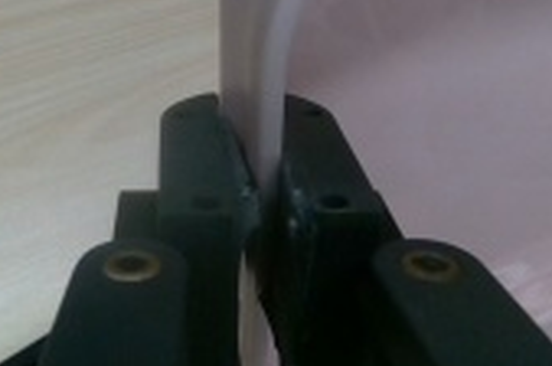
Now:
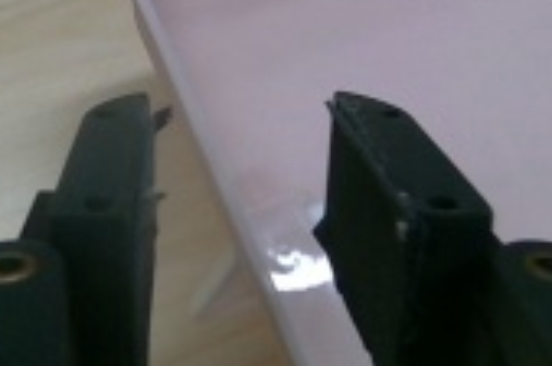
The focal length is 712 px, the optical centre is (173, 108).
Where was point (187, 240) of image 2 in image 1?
hidden
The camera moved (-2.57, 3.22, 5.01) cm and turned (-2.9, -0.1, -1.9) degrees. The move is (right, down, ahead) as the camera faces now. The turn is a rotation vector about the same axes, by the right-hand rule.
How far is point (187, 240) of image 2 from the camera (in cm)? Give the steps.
Match in image 1: hidden, so can't triangulate
Estimated depth ≈ 24.2 cm
